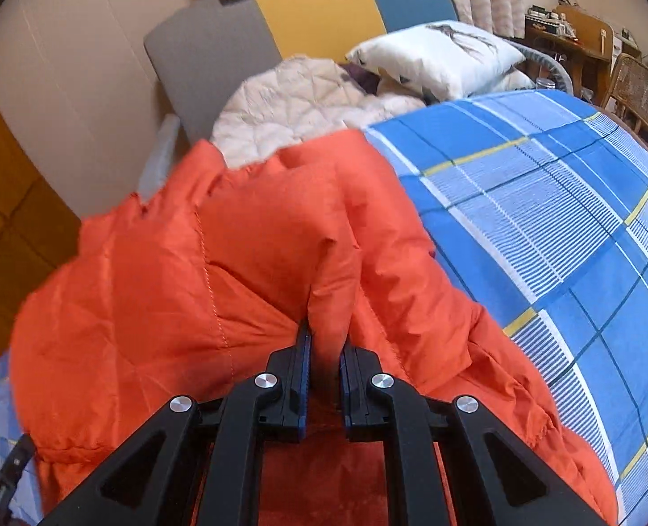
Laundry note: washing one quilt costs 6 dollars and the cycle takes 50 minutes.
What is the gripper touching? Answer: Its jaws are pressed into the puffy orange fabric, with a fold of it between them.
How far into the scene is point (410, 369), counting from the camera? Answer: 103 mm
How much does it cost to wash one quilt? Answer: Washing one quilt costs 6 dollars.
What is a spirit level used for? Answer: A spirit level is used to check whether a surface is truly horizontal or vertical.
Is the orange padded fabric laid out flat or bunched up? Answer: Bunched up
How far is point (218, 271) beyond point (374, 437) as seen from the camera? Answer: 53 mm
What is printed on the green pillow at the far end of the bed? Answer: The pillow is white, not green, and it has a dark printed design on it.
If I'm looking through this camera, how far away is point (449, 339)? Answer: 110 mm
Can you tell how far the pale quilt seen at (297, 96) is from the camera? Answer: 630 mm
